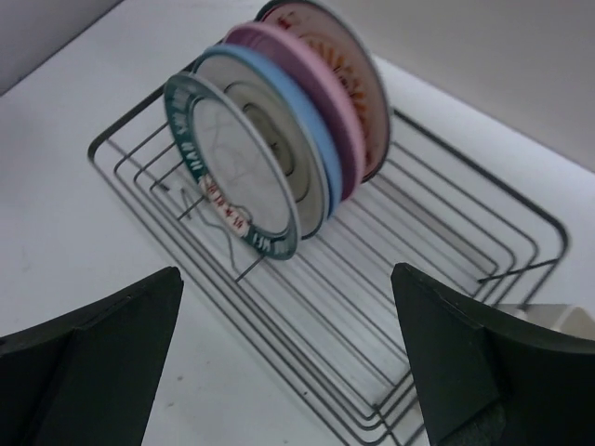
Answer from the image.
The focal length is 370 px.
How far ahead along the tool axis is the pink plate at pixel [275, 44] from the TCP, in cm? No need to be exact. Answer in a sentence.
To be level with the pink plate at pixel [275, 44], the gripper must still advance 22 cm.

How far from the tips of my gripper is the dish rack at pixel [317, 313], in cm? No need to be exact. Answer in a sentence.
From the fingertips, the distance to the dish rack at pixel [317, 313] comes to 27 cm.

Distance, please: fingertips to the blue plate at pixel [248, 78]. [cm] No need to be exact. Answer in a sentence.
From the end effector fingertips to the blue plate at pixel [248, 78] it is 21 cm.

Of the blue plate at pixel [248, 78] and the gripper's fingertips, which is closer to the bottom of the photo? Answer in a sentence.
The gripper's fingertips are closer to the bottom edge than the blue plate at pixel [248, 78].

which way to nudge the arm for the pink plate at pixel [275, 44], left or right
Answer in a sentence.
In this image, the pink plate at pixel [275, 44] sits on the gripper's left.

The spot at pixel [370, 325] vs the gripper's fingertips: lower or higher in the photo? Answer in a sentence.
In the photo, the spot at pixel [370, 325] appears lower than the gripper's fingertips.

